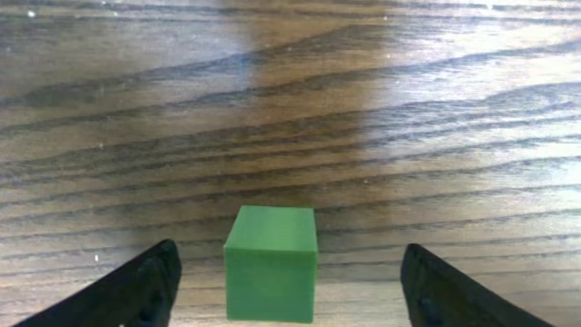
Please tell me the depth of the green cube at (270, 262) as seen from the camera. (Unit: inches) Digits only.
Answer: 3.2
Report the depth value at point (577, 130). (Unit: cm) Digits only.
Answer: 9.6
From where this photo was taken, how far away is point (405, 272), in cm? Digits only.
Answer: 8.8
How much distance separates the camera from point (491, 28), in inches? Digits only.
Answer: 3.4
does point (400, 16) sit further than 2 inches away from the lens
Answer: Yes.
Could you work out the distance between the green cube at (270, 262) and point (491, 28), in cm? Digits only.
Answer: 9.3
